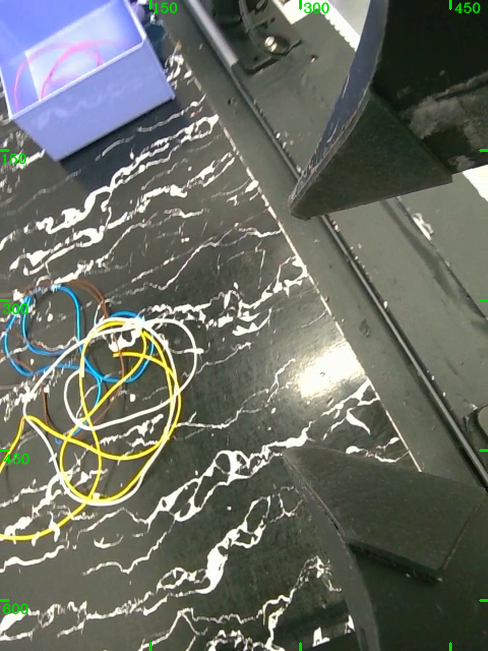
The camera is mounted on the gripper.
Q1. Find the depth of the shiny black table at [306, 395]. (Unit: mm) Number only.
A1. 330

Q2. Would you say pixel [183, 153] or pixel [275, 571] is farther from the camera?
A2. pixel [183, 153]

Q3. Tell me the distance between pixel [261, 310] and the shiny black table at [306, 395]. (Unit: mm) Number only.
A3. 87

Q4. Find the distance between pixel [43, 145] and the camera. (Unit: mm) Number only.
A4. 453

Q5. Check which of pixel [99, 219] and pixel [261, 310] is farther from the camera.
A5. pixel [99, 219]

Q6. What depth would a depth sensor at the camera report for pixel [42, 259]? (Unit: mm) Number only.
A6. 442

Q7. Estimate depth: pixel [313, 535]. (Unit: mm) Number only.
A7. 298

